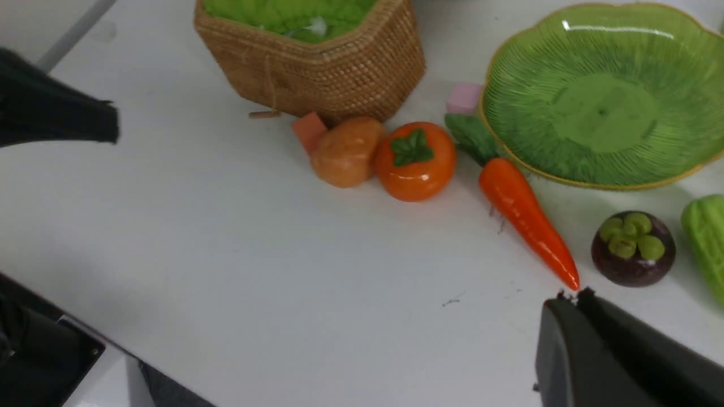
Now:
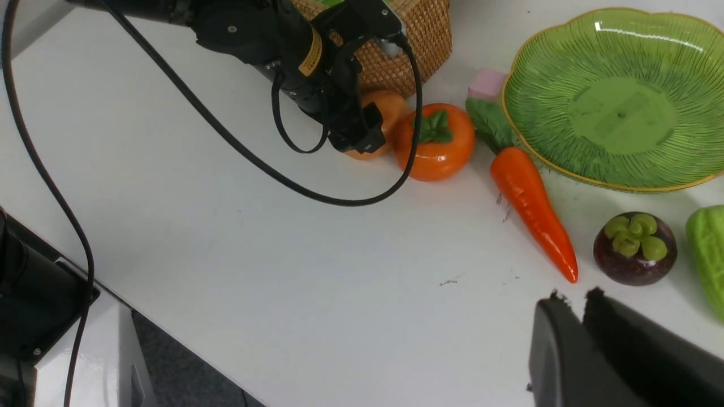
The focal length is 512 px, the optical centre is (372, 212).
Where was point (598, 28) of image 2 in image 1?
[567, 27]
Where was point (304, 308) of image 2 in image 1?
[305, 347]
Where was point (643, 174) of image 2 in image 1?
[631, 170]
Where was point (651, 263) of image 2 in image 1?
[651, 263]
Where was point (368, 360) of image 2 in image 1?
[376, 394]
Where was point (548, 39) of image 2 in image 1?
[519, 44]
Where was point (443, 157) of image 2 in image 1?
[427, 175]
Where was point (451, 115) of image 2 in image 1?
[428, 132]
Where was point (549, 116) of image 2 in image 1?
[530, 122]
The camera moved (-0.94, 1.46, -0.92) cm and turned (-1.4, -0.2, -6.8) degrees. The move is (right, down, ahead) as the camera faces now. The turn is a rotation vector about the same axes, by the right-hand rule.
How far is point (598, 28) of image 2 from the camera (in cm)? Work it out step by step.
In image 1: (567, 27)
Lens distortion: small
Corrected for the turn = (567, 27) rotated by (1.4, 0.2, 6.8) degrees = (592, 37)
Disparity in y = 37 - 28 = 9 px, too small to triangulate
Estimated depth ~ 58.4 cm
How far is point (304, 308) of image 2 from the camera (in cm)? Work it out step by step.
In image 1: (305, 347)
Lens distortion: small
Corrected for the turn = (305, 347) rotated by (1.4, 0.2, 6.8) degrees = (293, 325)
Disparity in y = 325 - 308 = 17 px
Pixels from centre = 325 - 212 = 113 px
Depth = (focal length * move down - pixels from centre * move ahead) / disparity = (512 * 1.46 - 113 * (-0.92)) / 17 = (747.52 - (-103.96)) / 17 = 851.48 / 17 = 50.1 cm
